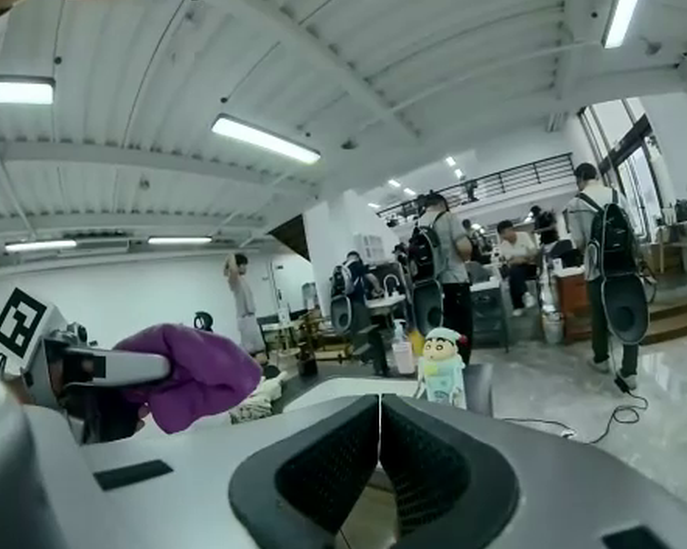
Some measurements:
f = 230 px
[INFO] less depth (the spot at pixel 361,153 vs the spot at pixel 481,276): the spot at pixel 481,276
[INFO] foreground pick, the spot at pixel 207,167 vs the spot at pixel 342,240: the spot at pixel 207,167
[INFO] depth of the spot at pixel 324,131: 2.50 m
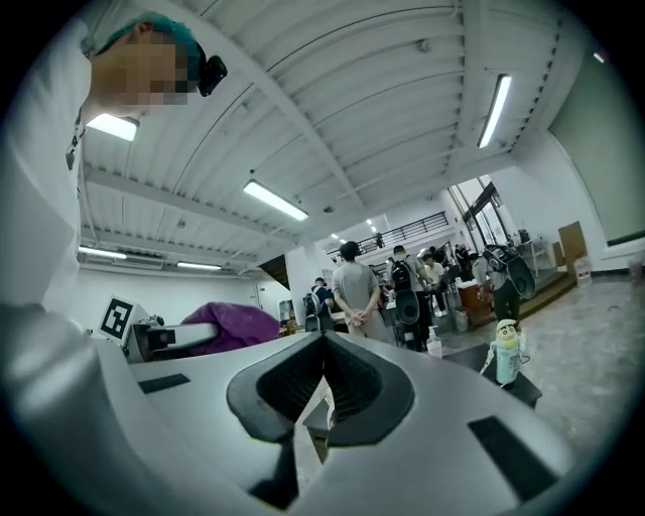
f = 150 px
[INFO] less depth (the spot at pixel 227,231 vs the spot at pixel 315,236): the spot at pixel 227,231
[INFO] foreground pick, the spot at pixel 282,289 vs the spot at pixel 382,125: the spot at pixel 382,125
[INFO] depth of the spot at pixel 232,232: 2.90 m
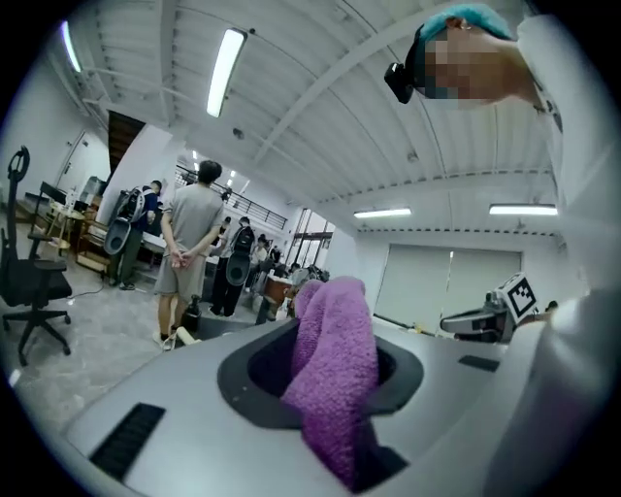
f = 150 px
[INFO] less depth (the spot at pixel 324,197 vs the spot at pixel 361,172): the spot at pixel 361,172
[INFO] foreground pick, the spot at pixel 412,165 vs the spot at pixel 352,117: the spot at pixel 352,117
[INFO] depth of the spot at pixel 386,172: 2.01 m
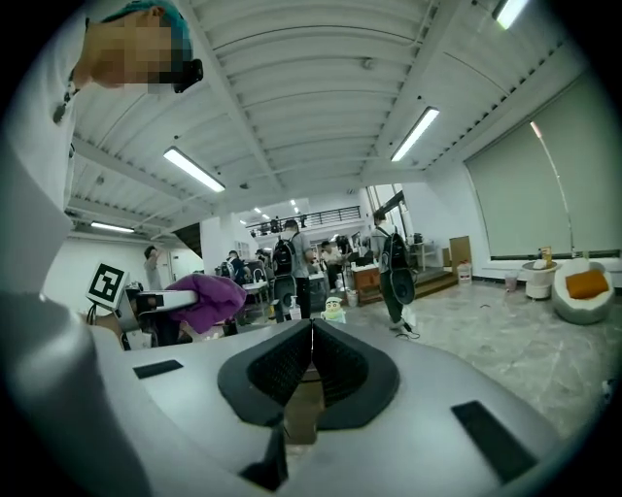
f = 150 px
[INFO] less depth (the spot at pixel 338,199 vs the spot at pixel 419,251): the spot at pixel 419,251
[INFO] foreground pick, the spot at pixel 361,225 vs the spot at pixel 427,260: the spot at pixel 427,260
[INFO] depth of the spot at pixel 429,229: 3.43 m
